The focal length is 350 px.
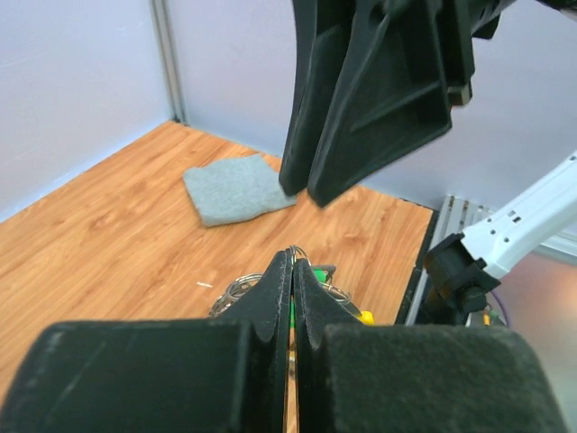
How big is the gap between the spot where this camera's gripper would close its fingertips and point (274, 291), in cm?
5.0

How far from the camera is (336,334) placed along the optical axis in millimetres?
35

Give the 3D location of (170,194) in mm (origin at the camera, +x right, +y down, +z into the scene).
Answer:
(-253, -52, 722)

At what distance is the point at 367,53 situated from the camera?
14.0cm

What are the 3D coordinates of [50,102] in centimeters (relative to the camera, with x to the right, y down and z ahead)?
(-46.3, -22.3, 66.2)

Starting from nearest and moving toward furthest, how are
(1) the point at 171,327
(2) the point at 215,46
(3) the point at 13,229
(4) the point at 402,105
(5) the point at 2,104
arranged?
(1) the point at 171,327 < (4) the point at 402,105 < (5) the point at 2,104 < (3) the point at 13,229 < (2) the point at 215,46

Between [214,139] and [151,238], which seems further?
[214,139]

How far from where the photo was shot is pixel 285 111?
32.43 inches

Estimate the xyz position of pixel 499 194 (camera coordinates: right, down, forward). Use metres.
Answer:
(0.422, -0.052, 0.719)

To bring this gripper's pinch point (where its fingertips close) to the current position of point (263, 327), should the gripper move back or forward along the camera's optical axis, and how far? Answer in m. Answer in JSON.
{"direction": "back", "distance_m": 0.076}

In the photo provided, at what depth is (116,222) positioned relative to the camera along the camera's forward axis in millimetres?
659

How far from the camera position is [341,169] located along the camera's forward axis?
0.498 feet

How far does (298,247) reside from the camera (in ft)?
2.077

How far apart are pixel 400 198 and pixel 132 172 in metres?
0.606

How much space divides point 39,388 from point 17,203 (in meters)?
0.817

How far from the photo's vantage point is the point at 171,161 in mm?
803

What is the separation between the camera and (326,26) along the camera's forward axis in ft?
0.552

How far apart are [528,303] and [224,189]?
1.909 feet

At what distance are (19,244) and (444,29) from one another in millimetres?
721

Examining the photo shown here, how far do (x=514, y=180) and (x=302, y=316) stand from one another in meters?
0.752

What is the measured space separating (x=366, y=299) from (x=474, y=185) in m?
0.366

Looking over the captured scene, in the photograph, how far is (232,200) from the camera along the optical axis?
0.687 metres

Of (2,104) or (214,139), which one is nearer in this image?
(2,104)

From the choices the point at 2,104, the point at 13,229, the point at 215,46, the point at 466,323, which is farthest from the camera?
the point at 215,46

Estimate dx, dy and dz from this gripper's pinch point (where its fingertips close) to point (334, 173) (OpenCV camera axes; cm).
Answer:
(1.8, -3.8, 0.1)

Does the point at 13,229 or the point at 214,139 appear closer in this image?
the point at 13,229

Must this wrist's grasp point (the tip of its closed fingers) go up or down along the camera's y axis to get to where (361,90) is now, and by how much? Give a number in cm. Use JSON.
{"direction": "up", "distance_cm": 7.2}
